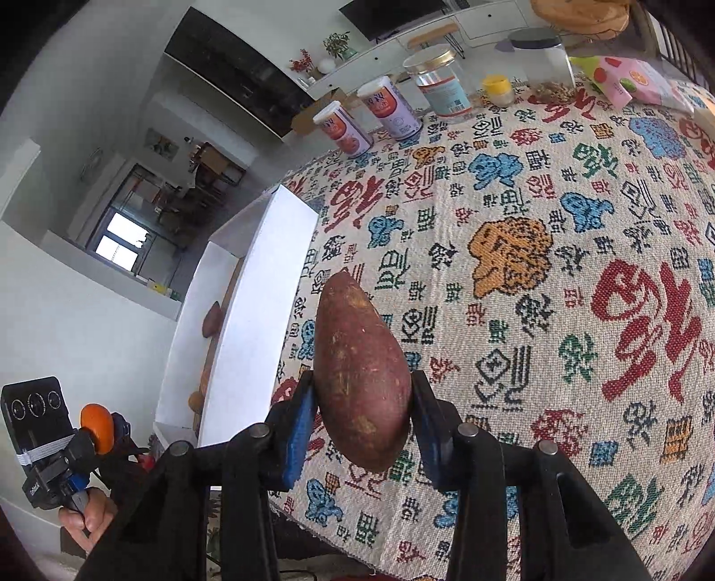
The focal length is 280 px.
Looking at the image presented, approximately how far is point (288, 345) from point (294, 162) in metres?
2.535

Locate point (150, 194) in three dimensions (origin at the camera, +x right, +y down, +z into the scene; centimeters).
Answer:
(-408.2, -219.7, 383.2)

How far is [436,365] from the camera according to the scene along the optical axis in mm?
243

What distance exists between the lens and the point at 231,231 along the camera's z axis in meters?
0.543

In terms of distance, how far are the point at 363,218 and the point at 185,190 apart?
4.506 meters

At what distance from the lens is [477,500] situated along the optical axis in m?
0.049

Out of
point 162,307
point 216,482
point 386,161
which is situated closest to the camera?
point 216,482

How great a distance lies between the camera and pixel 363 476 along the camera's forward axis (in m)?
0.237

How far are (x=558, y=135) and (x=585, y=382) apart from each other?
30.3 centimetres

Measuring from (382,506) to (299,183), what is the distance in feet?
2.182

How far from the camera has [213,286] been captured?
1.955ft

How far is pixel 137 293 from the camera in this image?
8.146ft

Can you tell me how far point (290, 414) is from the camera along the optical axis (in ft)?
0.285

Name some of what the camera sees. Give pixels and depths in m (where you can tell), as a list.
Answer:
- box wall (254, 313): 0.363 m
- reddish-brown sweet potato (359, 375): 0.096 m
- snack bag (626, 80)

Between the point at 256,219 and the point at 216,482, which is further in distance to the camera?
the point at 256,219

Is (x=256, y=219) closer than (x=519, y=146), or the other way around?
(x=519, y=146)

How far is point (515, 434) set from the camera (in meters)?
0.174

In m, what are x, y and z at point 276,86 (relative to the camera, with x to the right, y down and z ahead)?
(-0.962, -2.499, 2.254)
